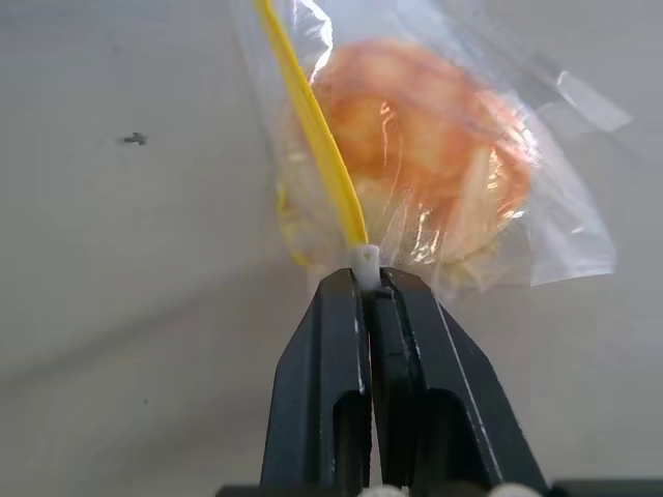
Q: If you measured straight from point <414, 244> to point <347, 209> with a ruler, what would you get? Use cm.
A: Approx. 2.5 centimetres.
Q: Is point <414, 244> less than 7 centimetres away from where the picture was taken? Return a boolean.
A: False
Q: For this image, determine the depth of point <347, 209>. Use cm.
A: Approx. 9.2 centimetres.
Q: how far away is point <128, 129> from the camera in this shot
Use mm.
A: Approx. 145 millimetres.
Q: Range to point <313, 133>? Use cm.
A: Approx. 9.9 centimetres.
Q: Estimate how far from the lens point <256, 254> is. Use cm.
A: Approx. 12.2 centimetres.
